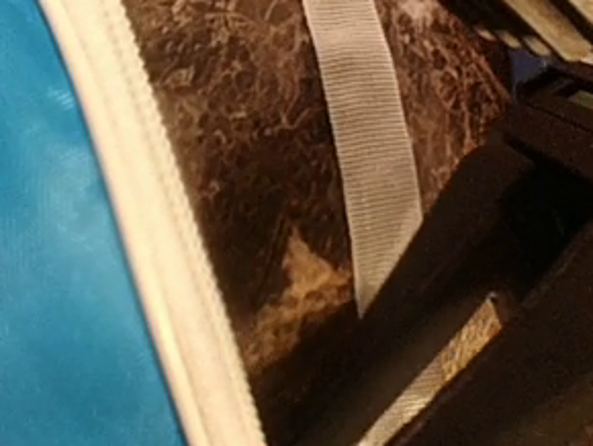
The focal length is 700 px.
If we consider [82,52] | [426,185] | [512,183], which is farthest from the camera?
[426,185]

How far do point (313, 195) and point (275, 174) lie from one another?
0.44 inches

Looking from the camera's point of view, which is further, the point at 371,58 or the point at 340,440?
the point at 371,58

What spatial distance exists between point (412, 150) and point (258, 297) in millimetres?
59

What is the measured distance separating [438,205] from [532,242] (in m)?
0.02

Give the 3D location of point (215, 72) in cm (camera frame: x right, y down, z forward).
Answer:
(-1.7, -3.2, 14.5)

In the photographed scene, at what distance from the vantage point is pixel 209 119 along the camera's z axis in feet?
0.47

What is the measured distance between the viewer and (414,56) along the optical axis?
7.11 inches

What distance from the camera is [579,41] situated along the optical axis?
0.07 m

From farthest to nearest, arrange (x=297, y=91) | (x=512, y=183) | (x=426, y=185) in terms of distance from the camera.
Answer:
(x=426, y=185) > (x=297, y=91) > (x=512, y=183)

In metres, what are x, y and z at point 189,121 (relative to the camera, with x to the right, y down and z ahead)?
(-0.022, -0.021, 0.141)

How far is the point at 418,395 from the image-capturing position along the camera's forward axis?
0.17 metres

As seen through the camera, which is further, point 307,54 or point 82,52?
point 307,54

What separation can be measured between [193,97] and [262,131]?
0.058 feet

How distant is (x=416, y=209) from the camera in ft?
0.58

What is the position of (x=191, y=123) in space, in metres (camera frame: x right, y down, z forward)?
(-0.021, -0.020, 0.141)

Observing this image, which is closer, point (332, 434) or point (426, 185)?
point (332, 434)

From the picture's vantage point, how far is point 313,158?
15.9 centimetres

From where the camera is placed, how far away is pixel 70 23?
0.249 ft

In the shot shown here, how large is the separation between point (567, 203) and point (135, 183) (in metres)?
0.07

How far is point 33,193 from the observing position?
0.08 meters

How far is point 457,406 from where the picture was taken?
0.289 ft
